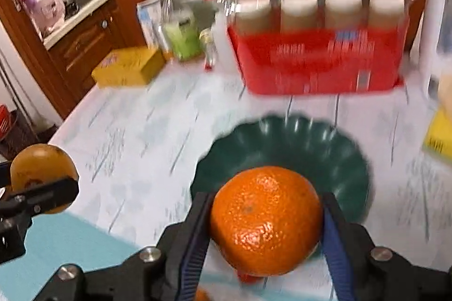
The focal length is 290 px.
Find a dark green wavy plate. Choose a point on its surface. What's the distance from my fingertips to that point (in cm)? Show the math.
Where the fingertips would meet: pixel (267, 203), depth: about 12.9 cm
Dark green wavy plate: pixel (311, 148), depth: about 42.5 cm
Forward = object depth - fingertip depth = 42.5 - 12.9 = 29.6 cm
Right of the fingertips: about 6.9 cm
Down from the fingertips: about -0.1 cm
Straight-line distance = sqrt(forward^2 + right^2 + down^2) = sqrt(29.6^2 + 6.9^2 + (-0.1)^2) = 30.4 cm
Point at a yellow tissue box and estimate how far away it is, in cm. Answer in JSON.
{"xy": [129, 65], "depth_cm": 62.4}
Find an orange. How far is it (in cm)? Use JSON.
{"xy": [267, 213], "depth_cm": 9.9}
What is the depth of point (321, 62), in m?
0.45
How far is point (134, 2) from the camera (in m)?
0.67
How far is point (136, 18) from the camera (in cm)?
70.8
